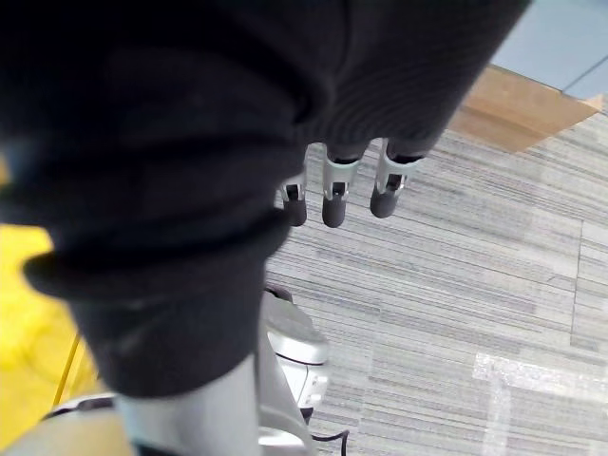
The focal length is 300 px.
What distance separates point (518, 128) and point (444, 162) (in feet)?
0.583

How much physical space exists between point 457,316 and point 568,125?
1.612 feet

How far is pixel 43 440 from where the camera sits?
9.2cm

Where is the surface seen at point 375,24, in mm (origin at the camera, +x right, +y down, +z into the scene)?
(15, -38, 52)

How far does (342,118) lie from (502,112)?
2.626ft

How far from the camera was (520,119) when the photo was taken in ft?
2.228

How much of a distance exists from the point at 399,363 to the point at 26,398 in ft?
2.049

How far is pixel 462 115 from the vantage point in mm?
708

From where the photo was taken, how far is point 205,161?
5.0 cm

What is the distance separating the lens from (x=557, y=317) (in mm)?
713

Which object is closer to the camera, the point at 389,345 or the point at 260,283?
the point at 260,283

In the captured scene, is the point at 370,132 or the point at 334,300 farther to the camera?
the point at 334,300

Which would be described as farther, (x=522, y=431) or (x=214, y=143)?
(x=522, y=431)

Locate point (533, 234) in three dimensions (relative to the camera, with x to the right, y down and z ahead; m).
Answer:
(0.603, -0.021, 0.744)

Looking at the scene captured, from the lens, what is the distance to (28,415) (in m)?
0.318

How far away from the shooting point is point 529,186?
0.767 metres

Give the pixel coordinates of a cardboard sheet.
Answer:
[522, 105]

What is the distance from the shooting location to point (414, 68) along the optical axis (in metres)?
0.062
